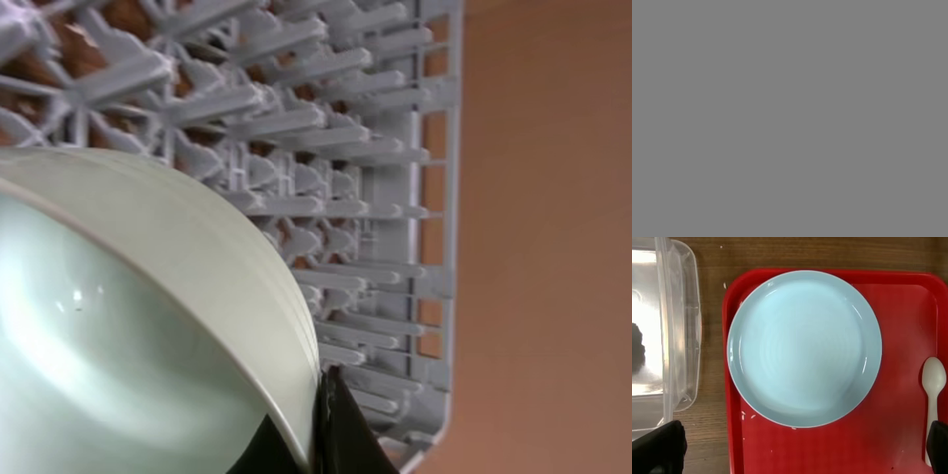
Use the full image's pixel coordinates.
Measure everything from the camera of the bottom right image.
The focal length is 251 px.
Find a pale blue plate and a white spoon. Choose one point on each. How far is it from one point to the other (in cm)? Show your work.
Pale blue plate: at (804, 349), depth: about 31.2 cm
White spoon: at (933, 398), depth: about 34.9 cm
Gap across the image: about 19.4 cm
Depth gap = 34.9 - 31.2 = 3.7 cm
Distance = sqrt(gap across the image^2 + depth gap^2) = sqrt(19.4^2 + 3.7^2) = 19.7 cm
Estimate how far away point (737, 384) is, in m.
0.281
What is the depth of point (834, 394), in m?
0.322
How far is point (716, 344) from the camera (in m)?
0.295
